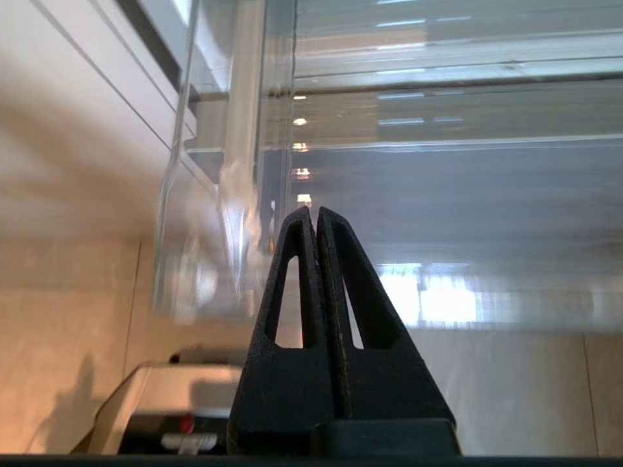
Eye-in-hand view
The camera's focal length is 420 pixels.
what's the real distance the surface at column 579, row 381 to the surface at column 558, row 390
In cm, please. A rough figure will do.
5 cm.
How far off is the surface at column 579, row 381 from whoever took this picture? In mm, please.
1048 mm.
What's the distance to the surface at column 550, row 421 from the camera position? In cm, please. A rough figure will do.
102 cm.
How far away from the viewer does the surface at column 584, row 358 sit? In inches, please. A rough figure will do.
42 in.
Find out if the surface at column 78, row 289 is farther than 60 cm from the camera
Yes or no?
Yes.
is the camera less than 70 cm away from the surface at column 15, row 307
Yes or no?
No.
